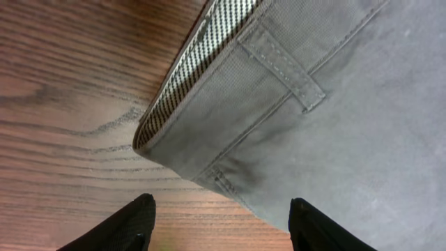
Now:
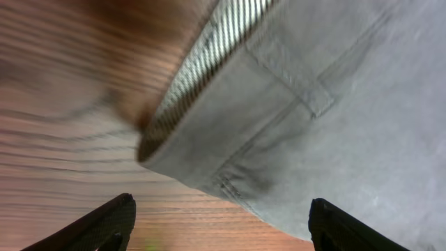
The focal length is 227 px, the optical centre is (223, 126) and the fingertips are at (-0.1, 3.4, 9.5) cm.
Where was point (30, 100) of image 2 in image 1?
[65, 117]
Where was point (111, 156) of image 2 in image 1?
[130, 165]
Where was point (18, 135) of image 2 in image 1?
[54, 147]
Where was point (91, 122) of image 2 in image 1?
[115, 135]
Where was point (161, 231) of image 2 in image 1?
[174, 236]
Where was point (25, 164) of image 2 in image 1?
[58, 172]
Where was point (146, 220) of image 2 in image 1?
[161, 225]
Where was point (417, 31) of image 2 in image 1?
[407, 29]
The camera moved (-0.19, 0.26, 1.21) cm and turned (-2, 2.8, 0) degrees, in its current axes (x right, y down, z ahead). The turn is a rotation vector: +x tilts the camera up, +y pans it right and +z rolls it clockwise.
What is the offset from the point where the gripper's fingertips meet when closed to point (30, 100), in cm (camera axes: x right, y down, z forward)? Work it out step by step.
Same point in image 1: (65, 117)
Lens distortion: small
Without the rotation = (65, 117) rotated by (2, -2.8, 0) degrees = (48, 109)
Parallax in x = 48 - 30 = 18 px
Pixels from centre = 48 - 223 = -175 px
Depth = (focal length * move right - pixels from centre * move ahead) / parallax = (227 * (-0.19) - (-175) * 1.21) / 18 = (-43.13 - (-211.75)) / 18 = 168.62 / 18 = 9.4 cm
Right of the camera = (x - centre x) * depth / focal length = (30 - 223) * 9.4 / 227 = -8.0 cm
Down from the camera = (y - centre y) * depth / focal length = (100 - 126) * 9.4 / 227 = -1.1 cm
From the fingertips = (right, down, depth) - fingertips = (-8.0, -1.1, 9.4) - (-0.1, 3.4, 9.5) = (-7.9, -4.5, -0.1) cm
If I closed now, would that point be between the fingertips? no
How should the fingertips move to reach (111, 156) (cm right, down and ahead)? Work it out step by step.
Same point in image 1: (130, 165)
Lens distortion: small
Without the rotation = (130, 165) rotated by (2, -2.8, 0) degrees = (117, 158)
Parallax in x = 117 - 111 = 6 px, too small to triangulate
Depth by eye ≈ 11.5 cm
Right of the camera = (x - centre x) * depth / focal length = (111 - 223) * 11.5 / 227 = -5.7 cm
Down from the camera = (y - centre y) * depth / focal length = (156 - 126) * 11.5 / 227 = 1.5 cm
From the fingertips = (right, down, depth) - fingertips = (-5.7, 1.5, 11.5) - (-0.1, 3.4, 9.5) = (-5.6, -1.9, 2.0) cm
If I closed now, would that point be between the fingertips? no
